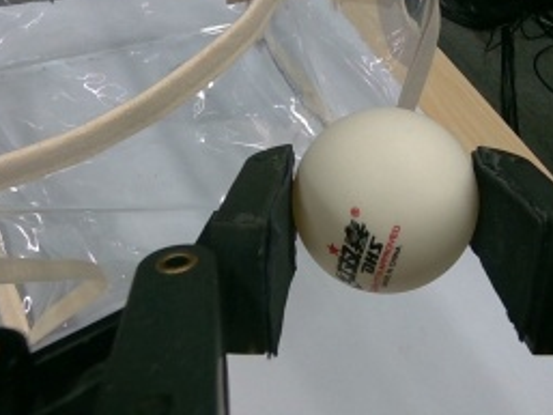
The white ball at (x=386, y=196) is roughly 3 centimeters across.
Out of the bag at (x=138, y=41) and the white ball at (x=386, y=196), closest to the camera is the white ball.
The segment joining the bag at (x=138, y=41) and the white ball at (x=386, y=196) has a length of 38 centimeters.
